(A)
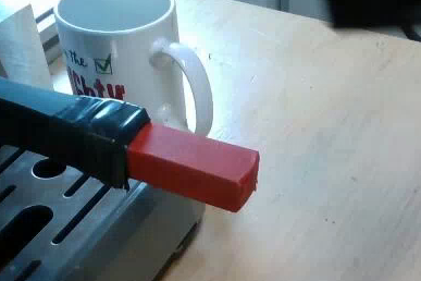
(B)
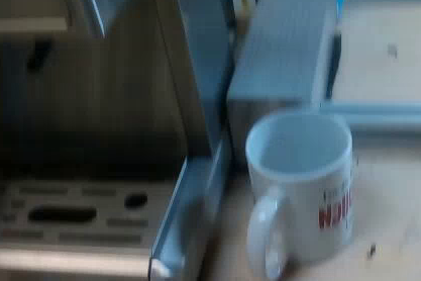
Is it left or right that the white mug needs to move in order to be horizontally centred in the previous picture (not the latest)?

Right.

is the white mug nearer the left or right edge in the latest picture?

Right.

